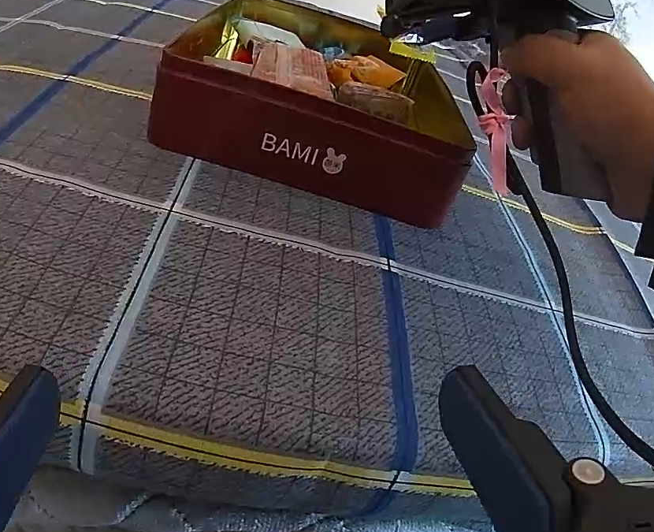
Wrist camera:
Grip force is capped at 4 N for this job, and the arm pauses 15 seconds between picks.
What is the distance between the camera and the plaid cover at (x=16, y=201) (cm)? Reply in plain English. It's 17.7 centimetres away.
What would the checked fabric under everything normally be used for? Covering a bed or other surface
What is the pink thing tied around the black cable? It looks like a pink ribbon tied in a knot.
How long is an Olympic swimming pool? An Olympic swimming pool is 50 metres long.
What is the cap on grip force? 4 N
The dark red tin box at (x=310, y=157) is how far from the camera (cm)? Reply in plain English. 24.4 centimetres, roughly.
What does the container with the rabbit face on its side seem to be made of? It seems to be made of metal, with a shiny gold-coloured inside.
